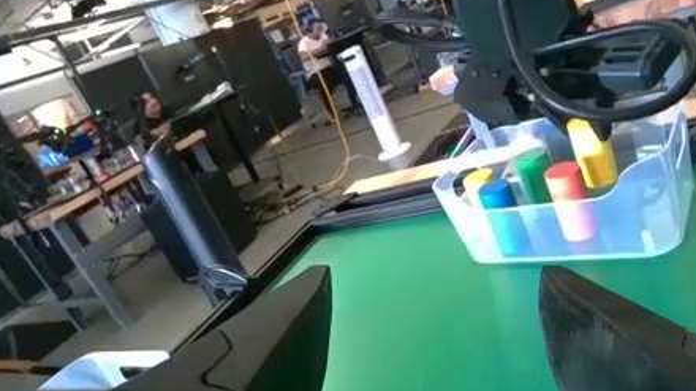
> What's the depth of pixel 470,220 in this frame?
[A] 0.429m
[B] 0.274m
[A] 0.429m
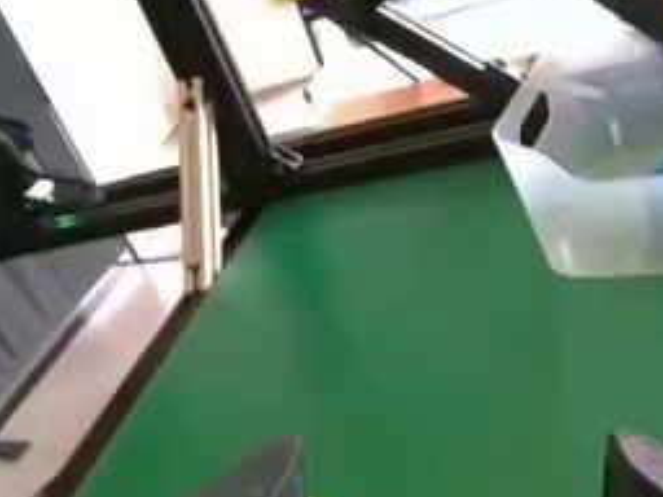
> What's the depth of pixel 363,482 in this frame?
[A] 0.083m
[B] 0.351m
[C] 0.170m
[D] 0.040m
[B] 0.351m
